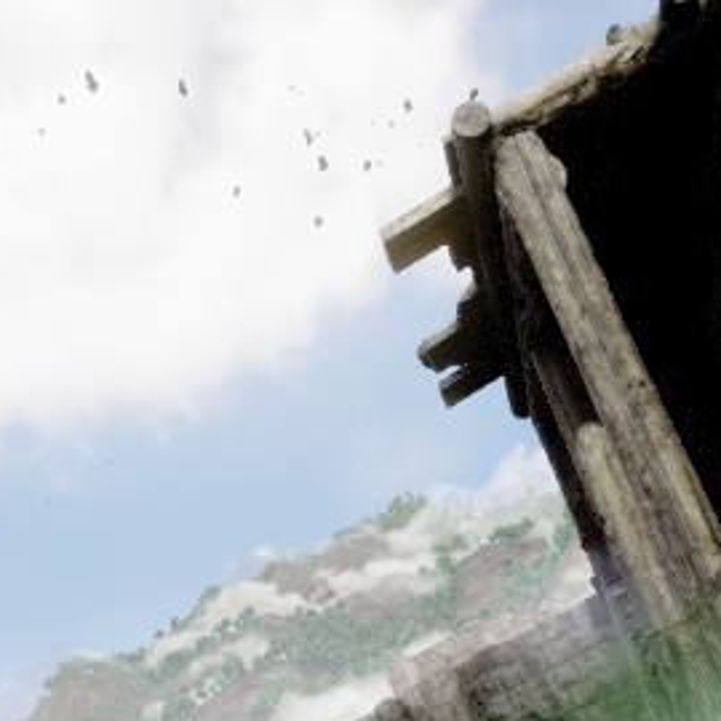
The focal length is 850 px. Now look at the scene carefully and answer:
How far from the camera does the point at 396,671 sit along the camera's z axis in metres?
40.6

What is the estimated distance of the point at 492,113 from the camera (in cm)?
697

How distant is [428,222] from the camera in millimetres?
7544

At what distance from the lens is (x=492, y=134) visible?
6.87m

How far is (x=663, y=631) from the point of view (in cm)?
674

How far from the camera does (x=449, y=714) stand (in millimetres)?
16468

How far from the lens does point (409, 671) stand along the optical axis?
40.2 metres

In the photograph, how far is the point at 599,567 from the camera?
9.44 m

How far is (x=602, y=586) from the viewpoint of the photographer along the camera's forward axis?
9.47 metres
